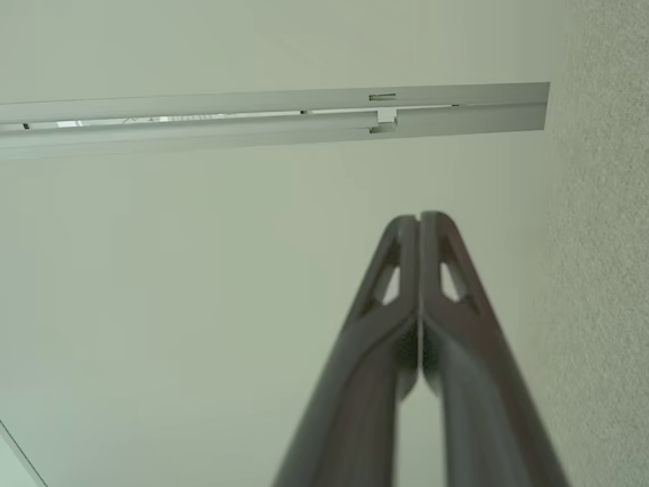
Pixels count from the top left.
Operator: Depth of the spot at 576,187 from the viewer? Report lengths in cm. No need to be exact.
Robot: 32
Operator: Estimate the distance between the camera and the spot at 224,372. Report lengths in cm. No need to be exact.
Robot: 109
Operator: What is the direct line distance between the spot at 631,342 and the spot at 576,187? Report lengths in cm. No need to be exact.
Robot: 10
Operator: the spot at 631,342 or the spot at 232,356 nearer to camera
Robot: spot at 631,342
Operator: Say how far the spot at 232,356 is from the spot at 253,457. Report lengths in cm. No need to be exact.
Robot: 33
